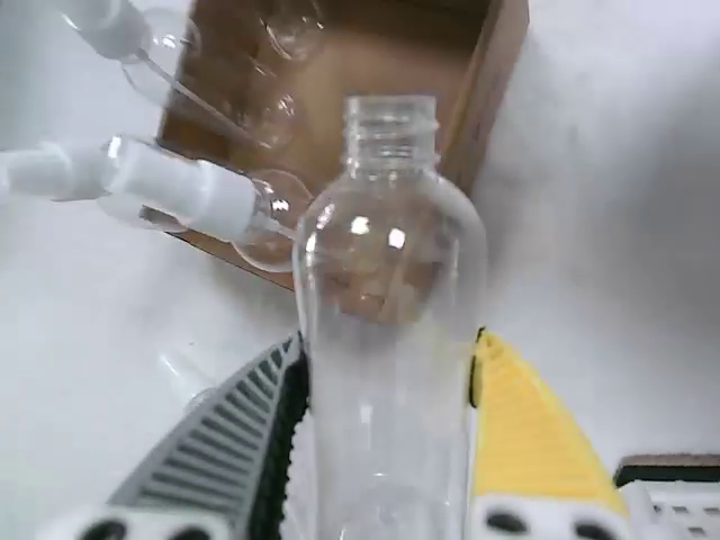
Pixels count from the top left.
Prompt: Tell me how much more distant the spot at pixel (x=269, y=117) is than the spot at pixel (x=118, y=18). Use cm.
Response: 10.1

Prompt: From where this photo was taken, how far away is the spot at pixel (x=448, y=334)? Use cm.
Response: 10.9

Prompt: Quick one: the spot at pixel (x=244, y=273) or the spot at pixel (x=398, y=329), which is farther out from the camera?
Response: spot at pixel (x=244, y=273)

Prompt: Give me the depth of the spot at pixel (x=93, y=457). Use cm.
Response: 32.7

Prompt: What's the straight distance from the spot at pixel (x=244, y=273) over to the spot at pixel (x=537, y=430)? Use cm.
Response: 22.3

